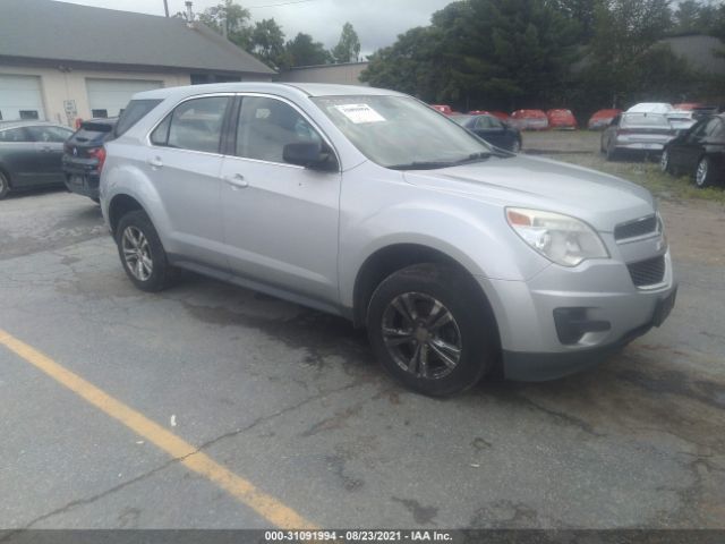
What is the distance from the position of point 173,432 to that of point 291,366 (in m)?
0.99

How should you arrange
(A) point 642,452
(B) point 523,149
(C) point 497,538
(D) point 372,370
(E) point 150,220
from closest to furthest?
1. (C) point 497,538
2. (A) point 642,452
3. (D) point 372,370
4. (E) point 150,220
5. (B) point 523,149

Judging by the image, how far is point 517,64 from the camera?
37656 mm

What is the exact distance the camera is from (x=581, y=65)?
40031mm

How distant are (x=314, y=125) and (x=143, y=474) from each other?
2366 millimetres

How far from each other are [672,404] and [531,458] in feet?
3.57

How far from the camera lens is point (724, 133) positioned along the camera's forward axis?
33.2 ft

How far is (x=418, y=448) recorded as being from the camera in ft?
10.1

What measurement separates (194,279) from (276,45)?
6140 cm

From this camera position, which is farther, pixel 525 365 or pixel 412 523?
pixel 525 365

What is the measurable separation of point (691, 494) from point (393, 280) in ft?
5.94

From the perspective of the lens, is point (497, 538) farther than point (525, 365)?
No

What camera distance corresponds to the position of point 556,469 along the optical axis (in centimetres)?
287

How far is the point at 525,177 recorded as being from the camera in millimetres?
3643

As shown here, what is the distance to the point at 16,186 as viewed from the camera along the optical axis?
11.7 m

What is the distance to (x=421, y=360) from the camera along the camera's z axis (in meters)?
3.52

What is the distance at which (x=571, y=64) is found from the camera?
38.7 metres

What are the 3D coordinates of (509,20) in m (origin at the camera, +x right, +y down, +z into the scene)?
(9.27, -15.85, 37.31)

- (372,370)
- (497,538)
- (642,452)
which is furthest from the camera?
(372,370)

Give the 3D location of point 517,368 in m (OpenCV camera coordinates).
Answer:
(0.82, 0.52, 3.14)

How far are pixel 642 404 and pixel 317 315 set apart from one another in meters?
2.55

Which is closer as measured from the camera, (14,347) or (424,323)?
(424,323)

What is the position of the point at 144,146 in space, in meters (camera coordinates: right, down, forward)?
(-1.91, -1.10, 5.18)
